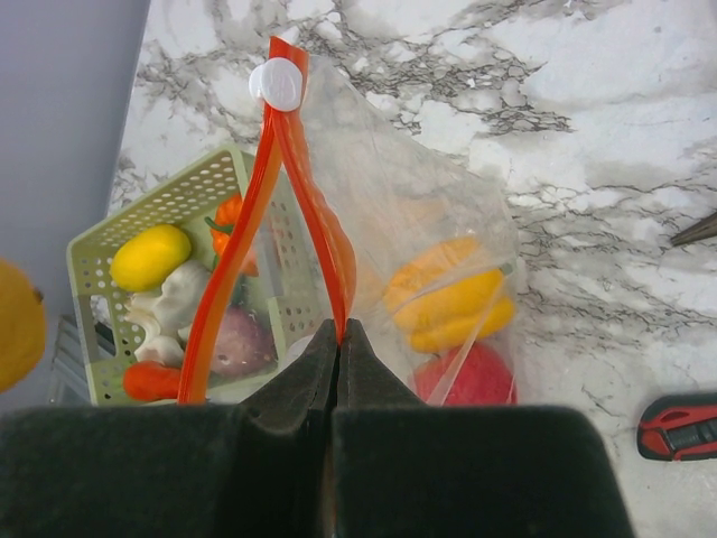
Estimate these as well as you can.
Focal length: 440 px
So how far away from us is the surface at (110,206) in this picture? I need it in centimeters. No need to be exact. -> 61
How far is the surface at (40,404) away from the surface at (574,77)? I need it in centimeters. No need to be exact. -> 84
What's the straight distance from the surface at (110,206) over to the surface at (523,210)? I need it in centimeters. No need to be exact. -> 55
Are the camera and the surface at (523,210) separated by more than 50 cm? Reply YES or NO. -> NO.
